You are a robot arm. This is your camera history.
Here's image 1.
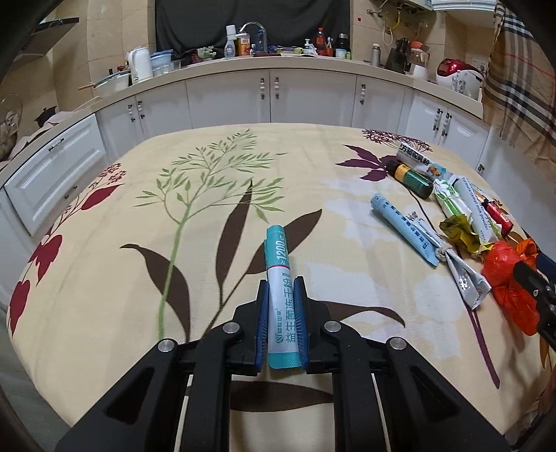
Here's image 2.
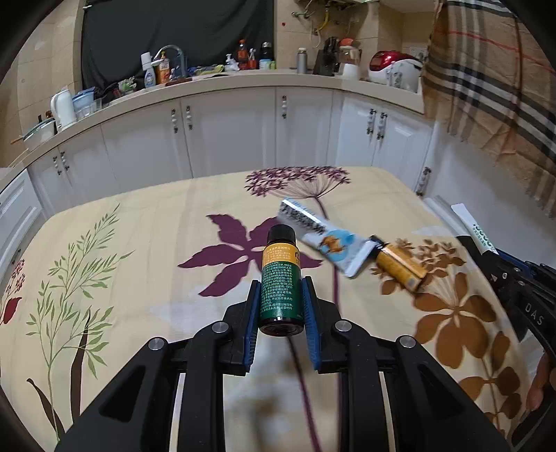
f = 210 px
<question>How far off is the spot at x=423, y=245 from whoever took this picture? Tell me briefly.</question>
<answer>About 8.4 inches from the camera.</answer>
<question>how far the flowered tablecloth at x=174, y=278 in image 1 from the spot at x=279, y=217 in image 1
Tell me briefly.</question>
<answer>Roughly 4.1 inches.</answer>
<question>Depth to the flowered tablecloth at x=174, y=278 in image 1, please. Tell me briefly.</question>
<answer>About 5.6 inches from the camera.</answer>
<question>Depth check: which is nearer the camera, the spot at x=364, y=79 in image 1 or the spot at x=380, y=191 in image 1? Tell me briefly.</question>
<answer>The spot at x=380, y=191 in image 1 is closer to the camera.</answer>
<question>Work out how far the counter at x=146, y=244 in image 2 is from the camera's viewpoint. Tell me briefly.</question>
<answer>I'd say 8.4 inches.</answer>
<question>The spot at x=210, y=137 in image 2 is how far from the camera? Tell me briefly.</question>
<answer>It's roughly 35.2 inches from the lens.</answer>
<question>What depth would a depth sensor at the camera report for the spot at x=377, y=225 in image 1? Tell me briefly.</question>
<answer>Roughly 7.3 inches from the viewpoint.</answer>
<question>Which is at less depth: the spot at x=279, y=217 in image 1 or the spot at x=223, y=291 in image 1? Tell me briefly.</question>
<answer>The spot at x=223, y=291 in image 1, it seems.</answer>
